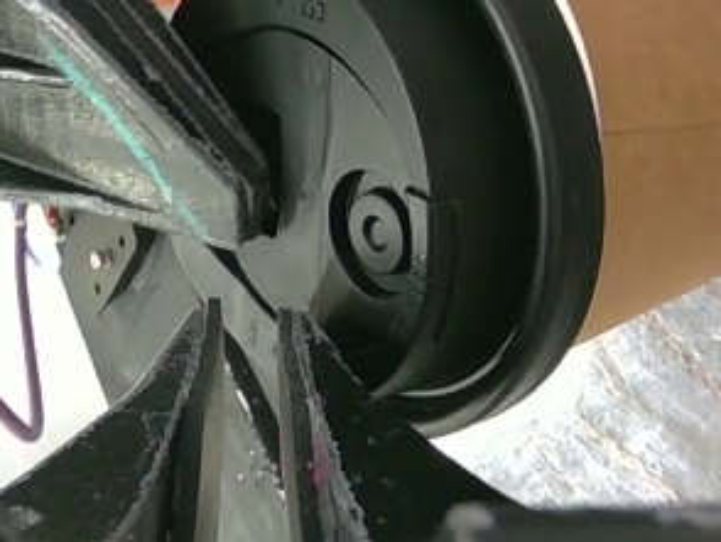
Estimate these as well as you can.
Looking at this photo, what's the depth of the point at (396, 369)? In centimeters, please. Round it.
13
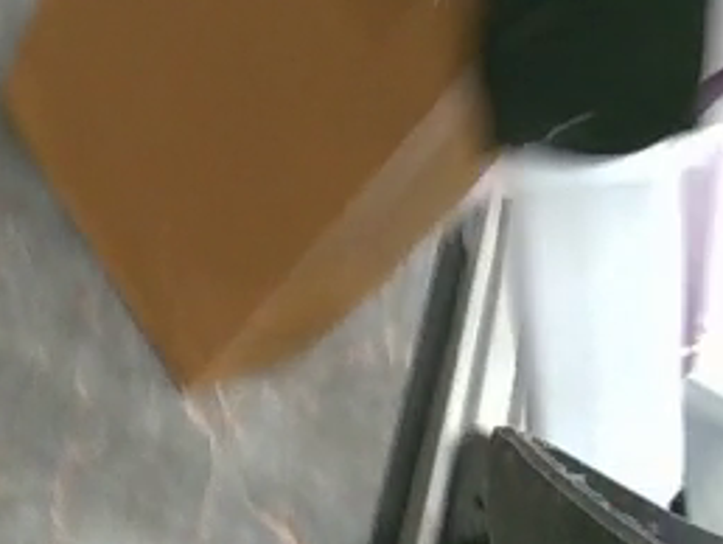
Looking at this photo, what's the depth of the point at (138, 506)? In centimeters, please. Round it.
51
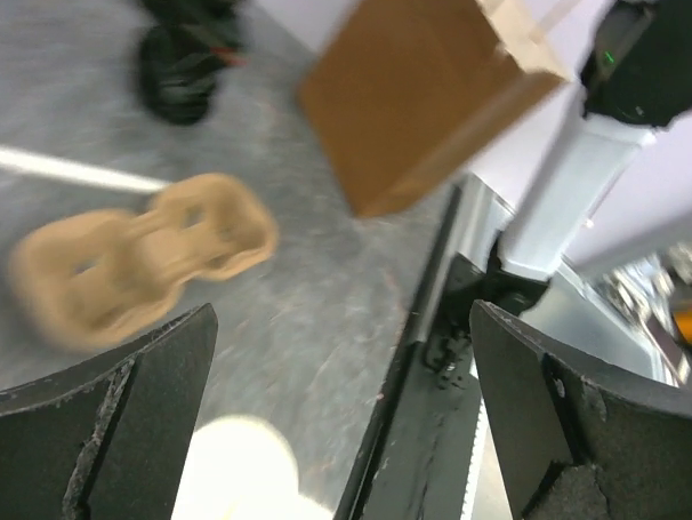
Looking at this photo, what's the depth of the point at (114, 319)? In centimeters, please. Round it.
34
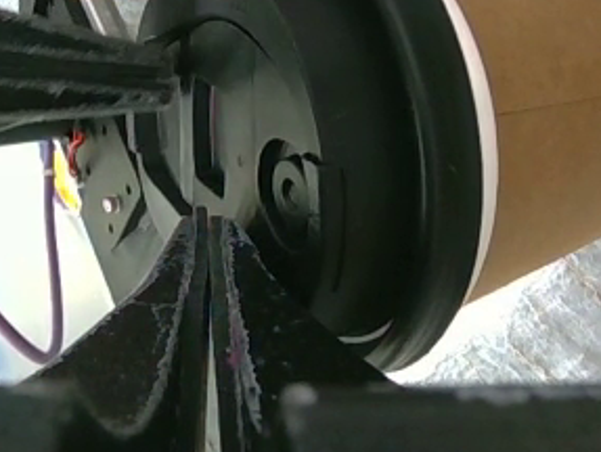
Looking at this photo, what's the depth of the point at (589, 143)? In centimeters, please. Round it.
14
